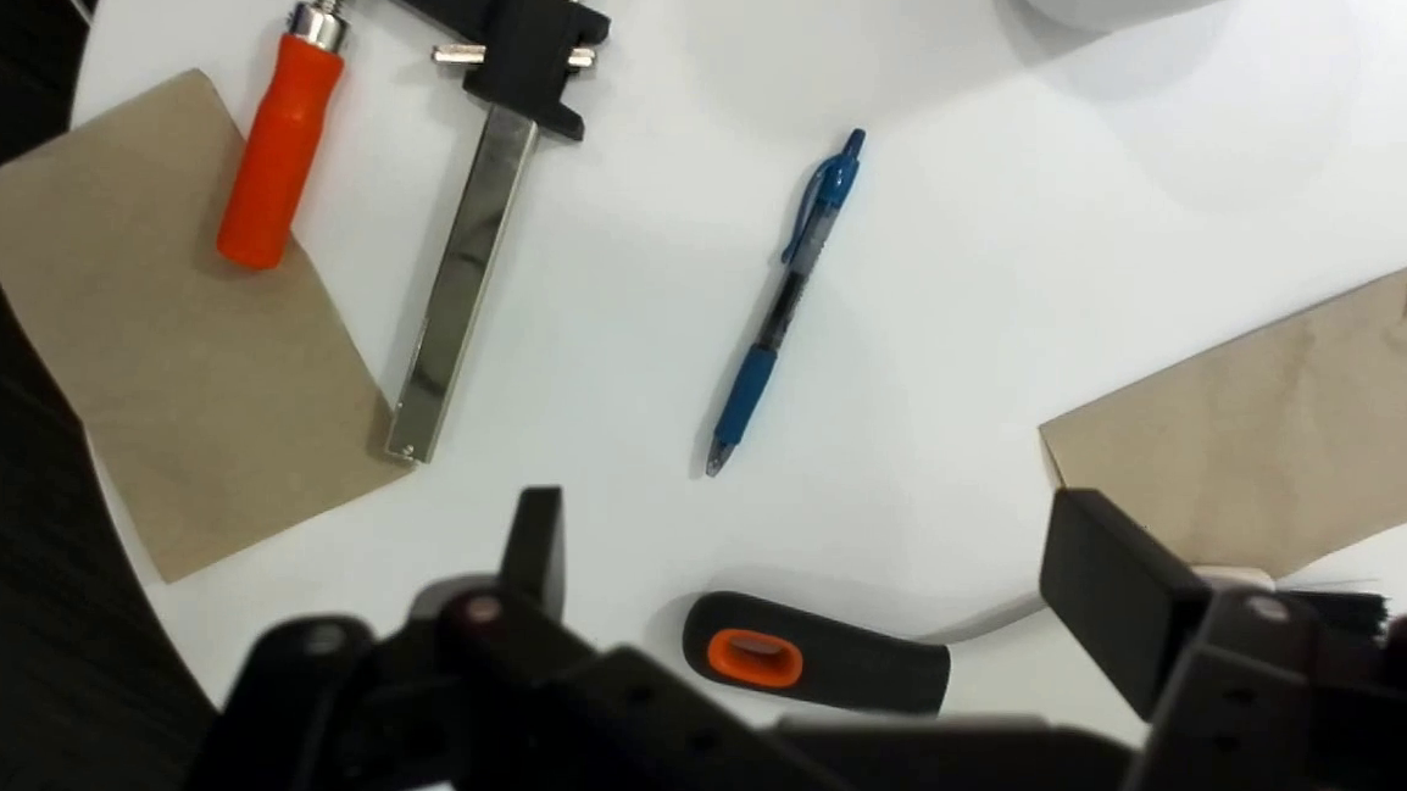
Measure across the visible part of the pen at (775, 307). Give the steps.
Real span: about 13.8 cm
Edges: (704, 474), (853, 129)
Span in pixels = sqrt((853 - 704)^2 + (474 - 129)^2) = 376 px
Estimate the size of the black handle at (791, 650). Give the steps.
Real span: about 10.3 cm
Edges: (683, 628), (947, 684)
Span in pixels = sqrt((947 - 683)^2 + (684 - 628)^2) = 270 px
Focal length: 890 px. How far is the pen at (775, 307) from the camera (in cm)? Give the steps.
Distance from the camera = focal length * real span / span in pixels = 890 * 13.8 / 376 = 32.7 cm
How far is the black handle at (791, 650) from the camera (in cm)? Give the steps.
Distance from the camera = focal length * real span / span in pixels = 890 * 10.3 / 270 = 34.0 cm
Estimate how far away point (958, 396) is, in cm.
35.3
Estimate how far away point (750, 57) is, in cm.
32.1
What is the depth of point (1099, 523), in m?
0.142
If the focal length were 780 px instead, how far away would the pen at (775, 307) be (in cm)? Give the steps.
Distance from the camera = focal length * real span / span in pixels = 780 * 13.8 / 376 = 28.6 cm
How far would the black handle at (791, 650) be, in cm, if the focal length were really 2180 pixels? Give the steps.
Distance from the camera = focal length * real span / span in pixels = 2180 * 10.3 / 270 = 83.2 cm
